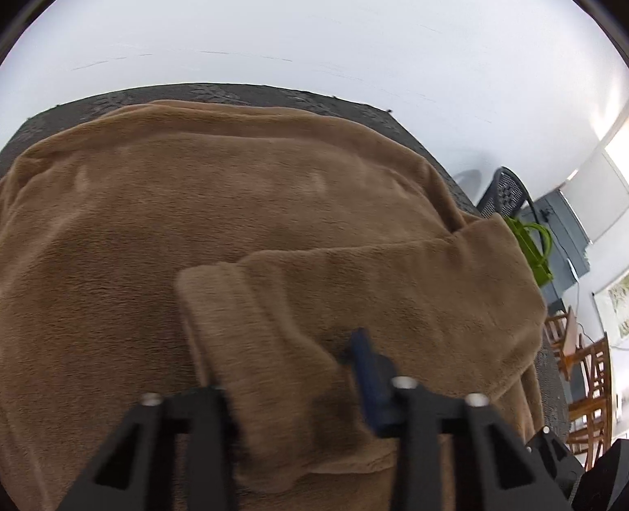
sensor-to-green bag located at (530, 246) distance (inches)	28
camera-nearest of the brown fleece garment located at (175, 221) and the dark patterned mat located at (236, 92)	brown fleece garment
distance from camera to the point at (281, 265) (inches)	5
the point at (403, 404) depth (inches)	3
